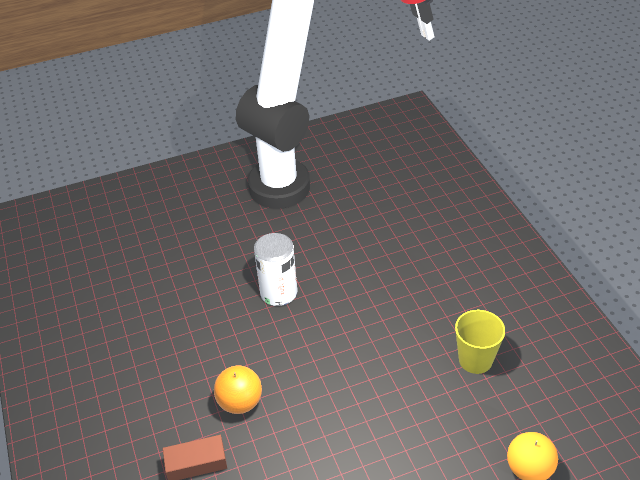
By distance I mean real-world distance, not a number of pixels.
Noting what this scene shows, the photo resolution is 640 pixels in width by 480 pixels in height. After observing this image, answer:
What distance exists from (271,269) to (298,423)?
259 millimetres

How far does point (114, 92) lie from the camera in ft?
10.557

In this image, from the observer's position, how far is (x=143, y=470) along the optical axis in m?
1.270

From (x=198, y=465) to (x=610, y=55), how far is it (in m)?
2.601

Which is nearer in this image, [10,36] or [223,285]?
[223,285]

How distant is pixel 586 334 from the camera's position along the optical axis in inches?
55.62

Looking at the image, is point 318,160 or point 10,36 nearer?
point 318,160

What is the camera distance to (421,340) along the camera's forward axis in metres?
1.419

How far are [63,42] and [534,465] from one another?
9.097 ft

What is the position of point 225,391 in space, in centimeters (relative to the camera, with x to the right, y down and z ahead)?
(-14.4, 23.0, 129.1)

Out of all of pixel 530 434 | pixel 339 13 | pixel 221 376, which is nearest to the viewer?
pixel 530 434

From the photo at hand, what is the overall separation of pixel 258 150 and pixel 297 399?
0.504m

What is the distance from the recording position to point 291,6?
1.436 m

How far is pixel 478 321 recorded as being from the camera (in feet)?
4.480

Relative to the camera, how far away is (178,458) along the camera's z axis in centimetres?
124.8

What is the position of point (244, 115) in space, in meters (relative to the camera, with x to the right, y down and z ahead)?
(-0.138, -0.228, 1.555)

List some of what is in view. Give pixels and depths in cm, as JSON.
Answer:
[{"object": "block", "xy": [194, 458], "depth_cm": 124.7}]

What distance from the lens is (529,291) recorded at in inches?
58.42
